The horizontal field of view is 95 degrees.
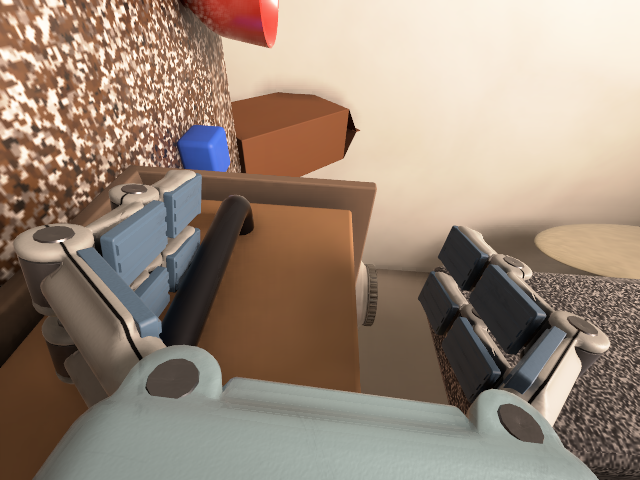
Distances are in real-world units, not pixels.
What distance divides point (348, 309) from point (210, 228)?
3.29 inches

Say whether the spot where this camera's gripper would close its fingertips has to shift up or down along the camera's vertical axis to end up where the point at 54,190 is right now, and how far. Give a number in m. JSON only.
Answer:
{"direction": "up", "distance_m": 0.030}

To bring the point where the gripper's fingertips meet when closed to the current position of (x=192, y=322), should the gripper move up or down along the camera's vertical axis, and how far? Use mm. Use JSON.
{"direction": "down", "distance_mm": 31}

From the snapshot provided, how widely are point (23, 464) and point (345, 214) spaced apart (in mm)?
191

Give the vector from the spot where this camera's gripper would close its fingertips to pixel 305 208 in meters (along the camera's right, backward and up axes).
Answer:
(-0.012, -0.067, 0.025)

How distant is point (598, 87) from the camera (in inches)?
26.01

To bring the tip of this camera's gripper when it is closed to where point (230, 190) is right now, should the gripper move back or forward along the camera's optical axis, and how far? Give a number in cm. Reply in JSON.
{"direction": "forward", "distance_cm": 8.8}

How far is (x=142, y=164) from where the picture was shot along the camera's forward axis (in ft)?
0.831

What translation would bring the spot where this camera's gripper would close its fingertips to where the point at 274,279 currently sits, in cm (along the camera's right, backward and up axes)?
(-2.7, -1.7, -2.1)

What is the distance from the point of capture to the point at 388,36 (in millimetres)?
615

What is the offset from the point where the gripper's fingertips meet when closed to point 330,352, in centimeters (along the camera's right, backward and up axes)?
(0.4, 1.3, -5.1)

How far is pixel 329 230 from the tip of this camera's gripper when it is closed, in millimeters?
51

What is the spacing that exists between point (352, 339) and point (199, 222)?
0.128m

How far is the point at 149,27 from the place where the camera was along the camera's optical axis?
0.249 metres

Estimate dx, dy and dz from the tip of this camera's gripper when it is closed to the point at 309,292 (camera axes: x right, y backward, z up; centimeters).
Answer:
(-0.7, -1.2, -2.7)

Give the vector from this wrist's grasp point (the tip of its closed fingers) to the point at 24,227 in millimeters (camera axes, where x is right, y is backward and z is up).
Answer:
(-159, -7, 8)

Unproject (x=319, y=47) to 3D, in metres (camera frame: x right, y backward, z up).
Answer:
(-0.001, -0.634, 0.417)

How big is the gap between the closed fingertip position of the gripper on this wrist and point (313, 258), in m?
0.032

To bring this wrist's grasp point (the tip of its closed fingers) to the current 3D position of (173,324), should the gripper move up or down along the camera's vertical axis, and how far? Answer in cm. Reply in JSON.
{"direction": "down", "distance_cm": 3.0}

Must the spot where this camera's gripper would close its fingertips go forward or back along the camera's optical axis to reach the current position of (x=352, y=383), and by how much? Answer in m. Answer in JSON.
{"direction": "back", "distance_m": 0.022}
